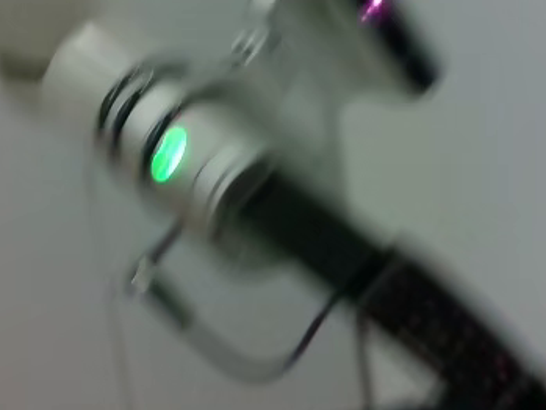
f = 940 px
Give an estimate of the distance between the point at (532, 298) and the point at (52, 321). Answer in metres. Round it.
Close to 0.81 metres.
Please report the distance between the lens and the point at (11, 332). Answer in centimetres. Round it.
Roughly 141 centimetres from the viewpoint.
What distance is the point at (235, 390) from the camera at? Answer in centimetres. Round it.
Roughly 144 centimetres from the viewpoint.
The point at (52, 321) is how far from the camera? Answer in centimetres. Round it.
The camera is 141 centimetres from the point at (52, 321).
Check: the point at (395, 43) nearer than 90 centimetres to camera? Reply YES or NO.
YES
